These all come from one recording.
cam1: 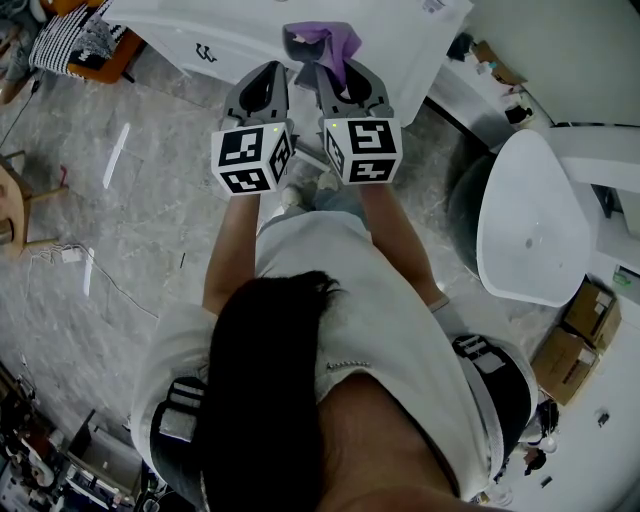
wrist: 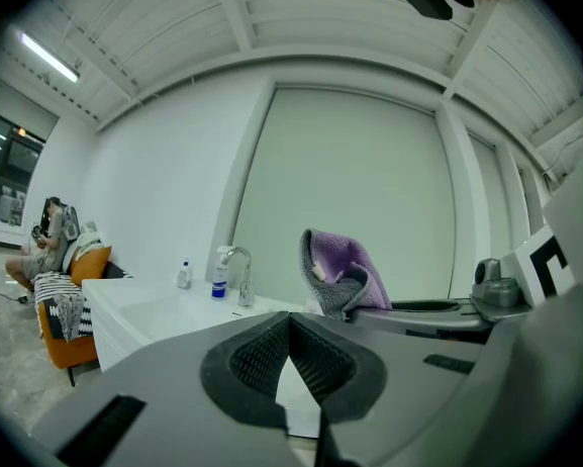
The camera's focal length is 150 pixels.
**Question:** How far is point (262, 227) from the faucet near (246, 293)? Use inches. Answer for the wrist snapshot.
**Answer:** 16.9

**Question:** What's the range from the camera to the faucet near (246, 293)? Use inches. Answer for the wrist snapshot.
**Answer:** 23.6

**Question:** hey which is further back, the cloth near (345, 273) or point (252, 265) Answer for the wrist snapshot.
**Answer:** point (252, 265)

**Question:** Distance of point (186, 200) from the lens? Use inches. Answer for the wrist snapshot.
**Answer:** 32.1

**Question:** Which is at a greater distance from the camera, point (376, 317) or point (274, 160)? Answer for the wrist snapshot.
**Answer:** point (274, 160)

